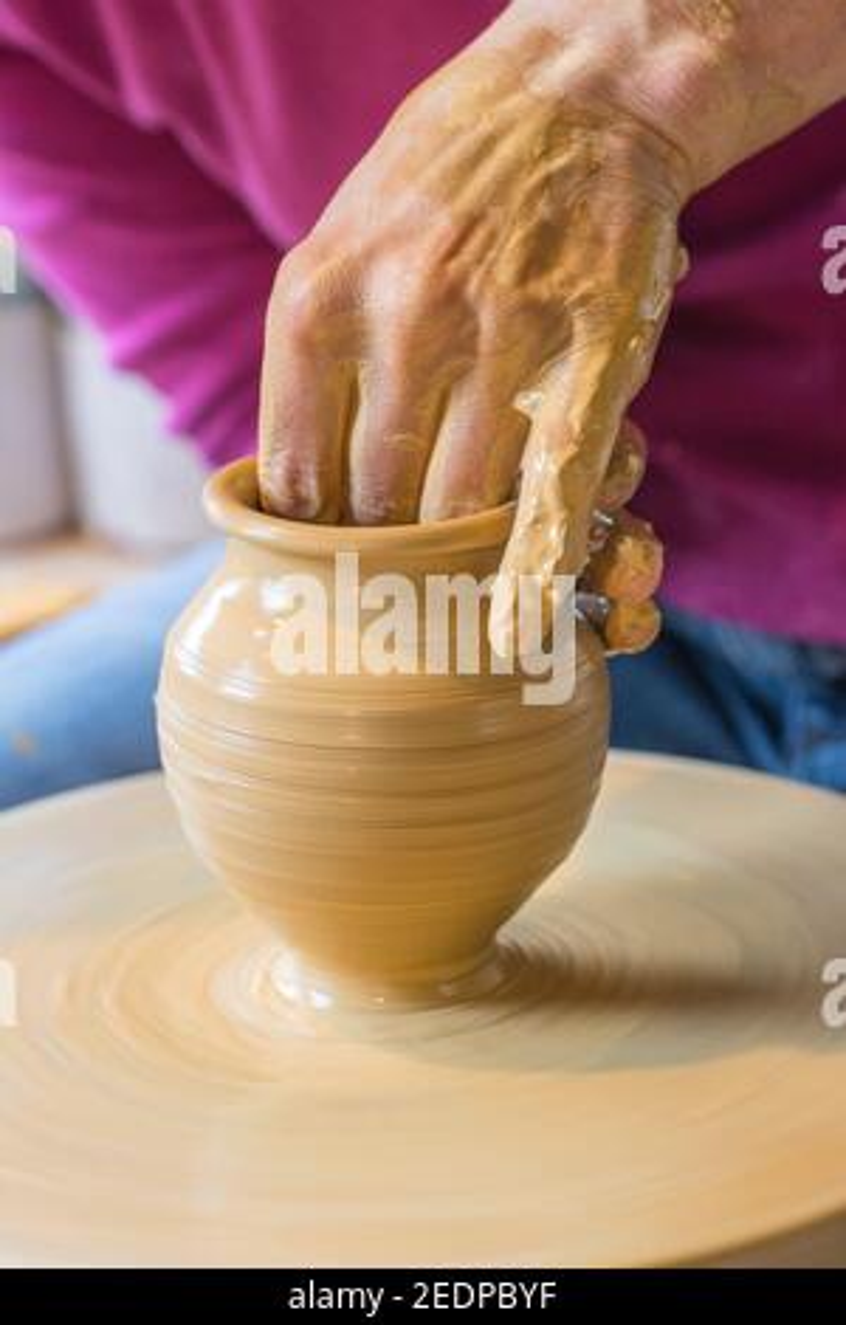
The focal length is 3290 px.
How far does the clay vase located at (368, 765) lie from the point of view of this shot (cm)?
roughly 98.8 cm
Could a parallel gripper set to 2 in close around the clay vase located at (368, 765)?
no
